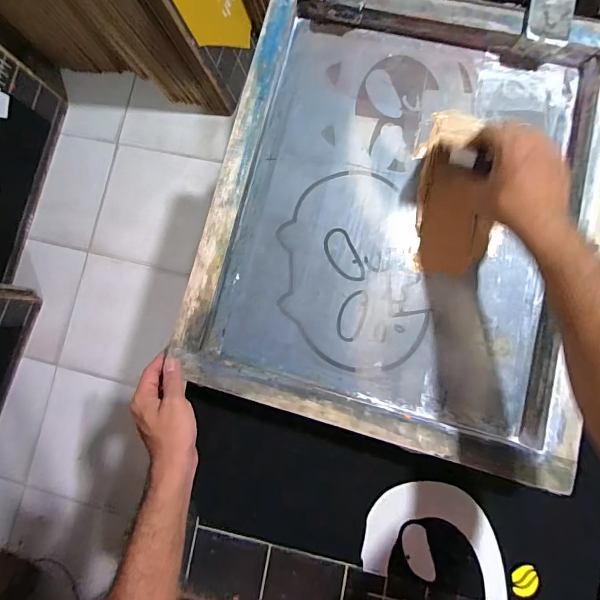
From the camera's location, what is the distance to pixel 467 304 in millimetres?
533

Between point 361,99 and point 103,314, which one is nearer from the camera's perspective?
point 361,99

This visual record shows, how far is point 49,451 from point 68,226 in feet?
2.522

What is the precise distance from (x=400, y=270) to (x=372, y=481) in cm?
28.9

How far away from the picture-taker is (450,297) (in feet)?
1.739

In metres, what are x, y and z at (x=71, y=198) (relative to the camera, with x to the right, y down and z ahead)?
(-0.814, -0.363, 1.309)

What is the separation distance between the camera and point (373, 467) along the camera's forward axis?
58.3cm

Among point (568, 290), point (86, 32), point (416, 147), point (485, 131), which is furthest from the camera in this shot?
point (86, 32)

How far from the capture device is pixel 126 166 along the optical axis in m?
1.329

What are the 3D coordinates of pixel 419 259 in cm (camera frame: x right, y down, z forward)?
(14.9, -5.5, 52.9)

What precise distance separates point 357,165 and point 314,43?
194mm

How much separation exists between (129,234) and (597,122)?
4.164 feet

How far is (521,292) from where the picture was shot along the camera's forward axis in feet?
1.733

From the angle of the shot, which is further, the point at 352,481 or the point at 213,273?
the point at 352,481

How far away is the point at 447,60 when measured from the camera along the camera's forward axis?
1.831ft

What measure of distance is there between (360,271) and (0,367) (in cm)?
130.6

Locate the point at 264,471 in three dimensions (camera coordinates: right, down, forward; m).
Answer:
(-0.054, 0.237, 0.582)

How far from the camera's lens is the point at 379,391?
519 mm

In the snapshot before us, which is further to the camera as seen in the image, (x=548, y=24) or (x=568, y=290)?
(x=548, y=24)

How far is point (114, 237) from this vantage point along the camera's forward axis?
1335 millimetres

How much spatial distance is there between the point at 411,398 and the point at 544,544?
24.7 centimetres

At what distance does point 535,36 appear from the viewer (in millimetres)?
510

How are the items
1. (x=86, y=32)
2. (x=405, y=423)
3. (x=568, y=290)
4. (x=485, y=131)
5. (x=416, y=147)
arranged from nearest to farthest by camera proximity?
(x=568, y=290) < (x=485, y=131) < (x=405, y=423) < (x=416, y=147) < (x=86, y=32)
